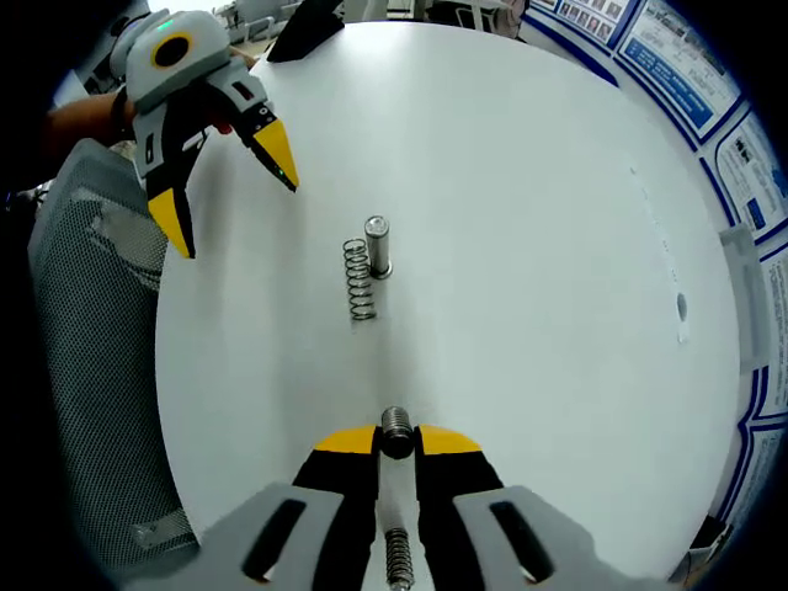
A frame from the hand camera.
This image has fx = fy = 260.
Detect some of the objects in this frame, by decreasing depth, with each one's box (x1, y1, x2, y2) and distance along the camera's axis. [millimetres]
1. metal coil spring: [342, 238, 377, 320], 169 mm
2. silver metal pin: [364, 215, 393, 279], 118 mm

